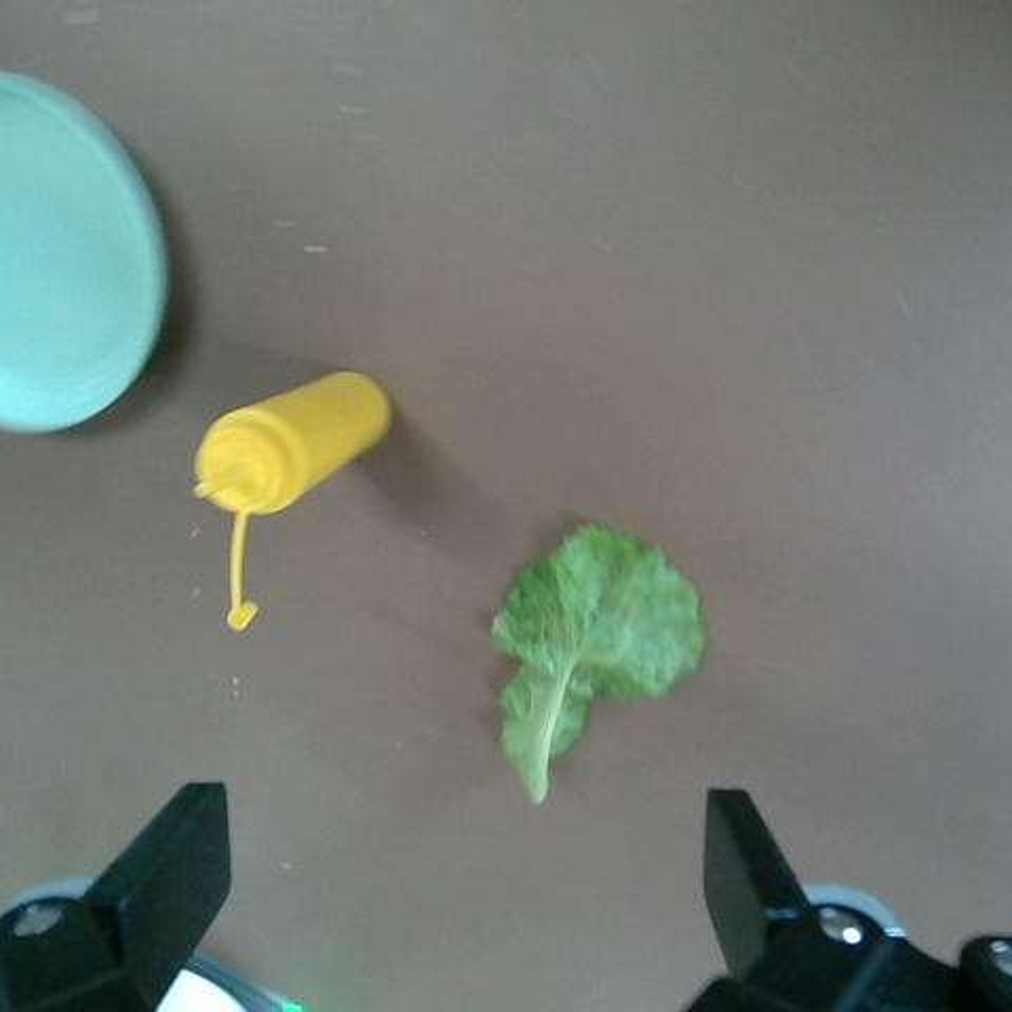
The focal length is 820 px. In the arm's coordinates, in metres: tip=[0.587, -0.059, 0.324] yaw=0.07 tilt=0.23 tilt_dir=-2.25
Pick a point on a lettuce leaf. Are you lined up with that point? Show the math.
Lettuce leaf: at (599, 620)
Spot straight below the gripper: (592, 455)
Offset right in the image ≈ 0.006 m
Offset up in the image ≈ -0.094 m
Image right, in the arm's axes = (cos(yaw), sin(yaw)) = (cos(0.07), sin(0.07)) = (0.998, 0.070)
Image up, in the arm's axes = (-sin(yaw), cos(yaw)) = (-0.070, 0.998)
Move = offset right × image right + offset up × image up = 0.006 × (0.998, 0.070) + (-0.094) × (-0.070, 0.998) = (0.013, -0.093) m
Goal = tip + move = (0.587, -0.059) + (0.013, -0.093) = (0.600, -0.152) m
Distance to move = √(0.013² + (-0.093)²) = 0.094 m
Lined up (within 0.02 m)? 0.094 ≥ 0.02, so no
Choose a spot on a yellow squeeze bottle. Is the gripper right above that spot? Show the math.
Yellow squeeze bottle: at (266, 452)
Spot straight below the gripper: (592, 455)
Offset right in the image ≈ -0.131 m
Offset up in the image ≈ 0.029 m
Image right, in the arm's axes = (cos(yaw), sin(yaw)) = (cos(0.07), sin(0.07)) = (0.998, 0.070)
Image up, in the arm's axes = (-sin(yaw), cos(yaw)) = (-0.070, 0.998)
Move = offset right × image right + offset up × image up = -0.131 × (0.998, 0.070) + 0.029 × (-0.070, 0.998) = (-0.133, 0.020) m
Goal = tip + move = (0.587, -0.059) + (-0.133, 0.020) = (0.454, -0.039) m
Distance to move = √((-0.133)² + 0.020²) = 0.134 m
Lined up (within 0.02 m)? 0.134 ≥ 0.02, so no
